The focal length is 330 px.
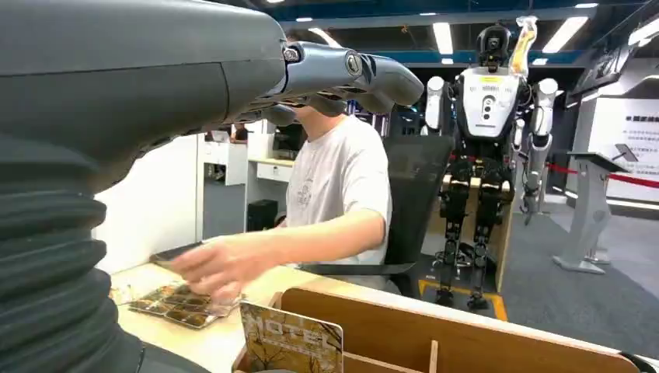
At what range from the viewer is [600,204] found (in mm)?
2473

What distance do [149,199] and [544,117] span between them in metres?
1.84

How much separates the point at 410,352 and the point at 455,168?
6.180 feet

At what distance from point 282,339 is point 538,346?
133 mm

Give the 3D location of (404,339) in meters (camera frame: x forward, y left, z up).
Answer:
(0.201, -0.043, -0.092)

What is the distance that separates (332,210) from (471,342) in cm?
59.8

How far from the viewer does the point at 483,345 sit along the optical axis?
184mm

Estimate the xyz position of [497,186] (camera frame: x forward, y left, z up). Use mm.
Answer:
(1869, -923, 5)

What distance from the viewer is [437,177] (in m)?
0.82

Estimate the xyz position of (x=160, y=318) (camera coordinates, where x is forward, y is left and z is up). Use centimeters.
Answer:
(39.2, 20.6, -15.6)

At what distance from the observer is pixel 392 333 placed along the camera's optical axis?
204mm

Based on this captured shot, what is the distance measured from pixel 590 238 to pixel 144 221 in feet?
9.95

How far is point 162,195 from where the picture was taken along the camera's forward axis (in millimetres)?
571

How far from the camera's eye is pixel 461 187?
191.6cm

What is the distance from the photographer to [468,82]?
1760 millimetres

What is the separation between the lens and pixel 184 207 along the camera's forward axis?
24.21 inches

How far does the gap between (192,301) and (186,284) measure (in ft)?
0.17

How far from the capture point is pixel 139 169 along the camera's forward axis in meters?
0.53
